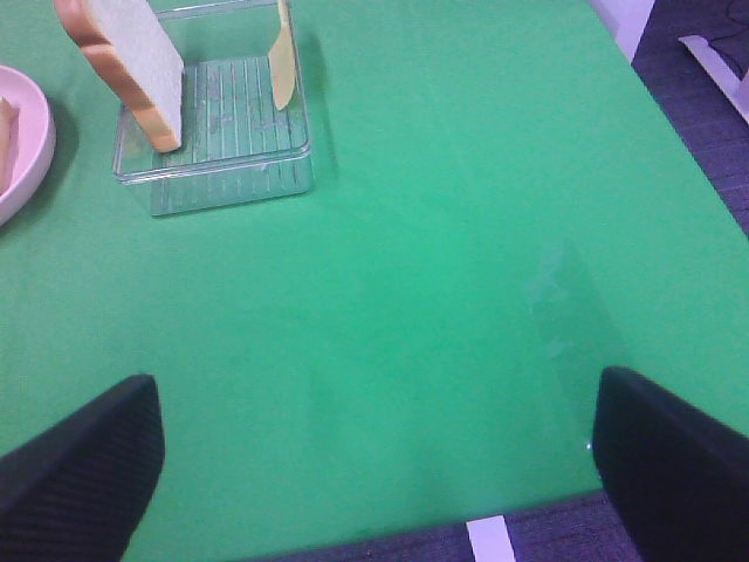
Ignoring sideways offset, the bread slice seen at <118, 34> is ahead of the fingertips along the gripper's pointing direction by 32 cm.
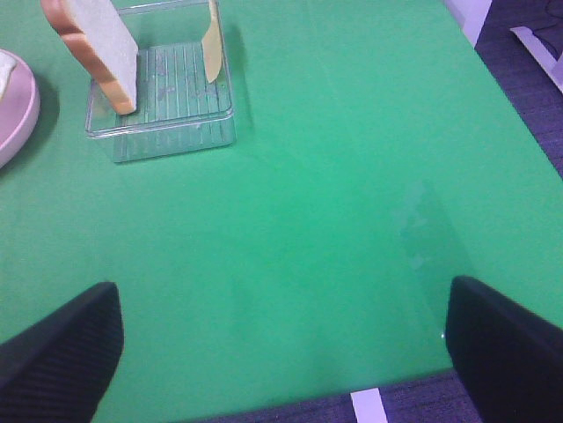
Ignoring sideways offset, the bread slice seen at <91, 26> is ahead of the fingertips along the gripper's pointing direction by 32 cm.
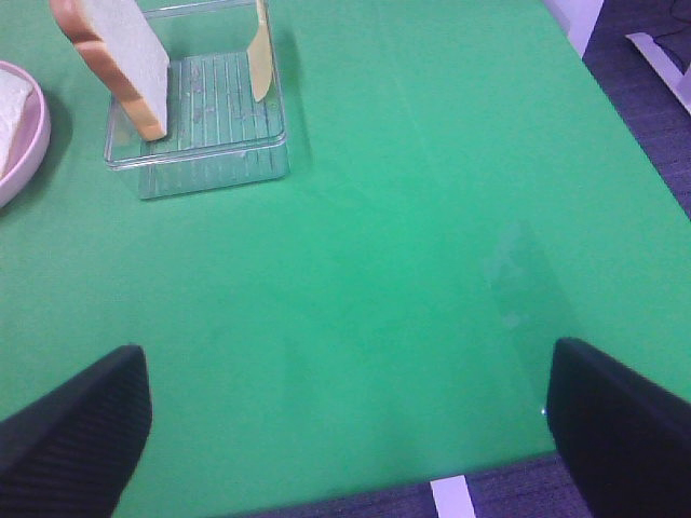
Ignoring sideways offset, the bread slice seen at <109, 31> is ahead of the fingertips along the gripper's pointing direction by 32 cm.
